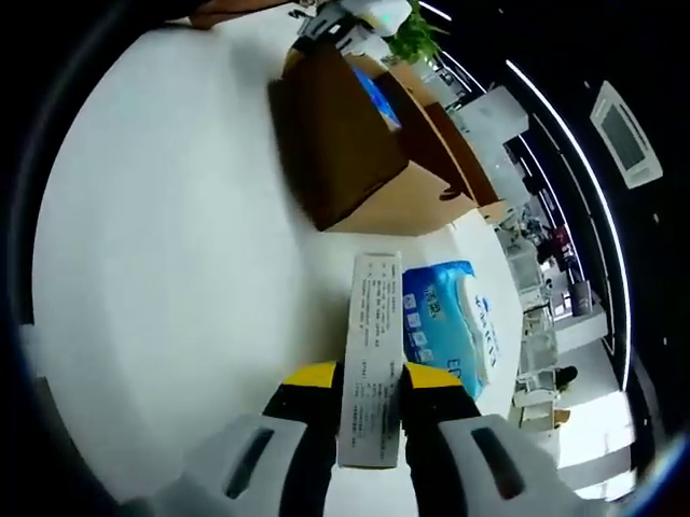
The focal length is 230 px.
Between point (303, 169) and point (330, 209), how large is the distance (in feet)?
0.190

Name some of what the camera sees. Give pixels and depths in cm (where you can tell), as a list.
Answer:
- narrow white carton (372, 354): 10.1 cm
- white desk (162, 268)

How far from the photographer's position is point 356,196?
15.1cm

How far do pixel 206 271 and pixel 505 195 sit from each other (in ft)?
3.706

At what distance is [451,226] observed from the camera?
1.362ft

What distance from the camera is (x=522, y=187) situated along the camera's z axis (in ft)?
2.753

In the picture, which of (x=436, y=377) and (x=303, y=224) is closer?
(x=436, y=377)

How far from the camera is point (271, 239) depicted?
5.74 inches

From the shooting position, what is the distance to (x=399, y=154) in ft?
0.411

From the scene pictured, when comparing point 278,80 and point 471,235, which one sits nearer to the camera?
point 278,80

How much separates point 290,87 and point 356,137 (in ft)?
0.572

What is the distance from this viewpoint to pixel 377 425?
8.0 cm

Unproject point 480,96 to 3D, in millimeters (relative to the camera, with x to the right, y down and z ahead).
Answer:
(2423, -3389, 3226)

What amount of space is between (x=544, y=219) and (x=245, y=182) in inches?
197.50

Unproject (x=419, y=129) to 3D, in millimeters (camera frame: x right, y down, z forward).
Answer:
(81, -184, 270)

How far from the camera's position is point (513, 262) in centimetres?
213.6

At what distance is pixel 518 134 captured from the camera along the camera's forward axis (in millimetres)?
3146

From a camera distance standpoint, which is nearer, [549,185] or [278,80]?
[278,80]
